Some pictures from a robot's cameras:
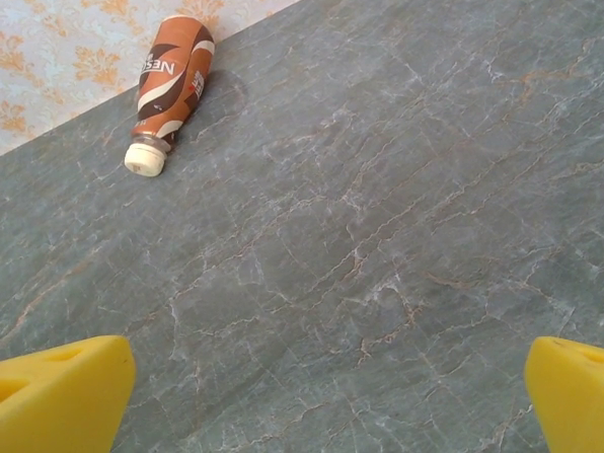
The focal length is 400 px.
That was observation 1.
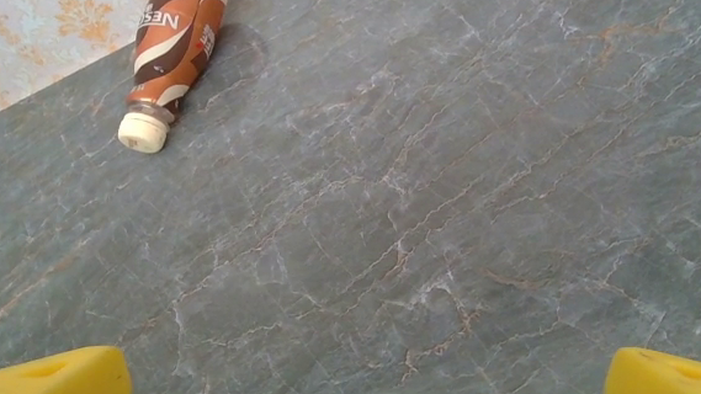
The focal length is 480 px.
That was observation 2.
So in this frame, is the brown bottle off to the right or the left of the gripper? left
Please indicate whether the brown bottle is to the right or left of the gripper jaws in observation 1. left
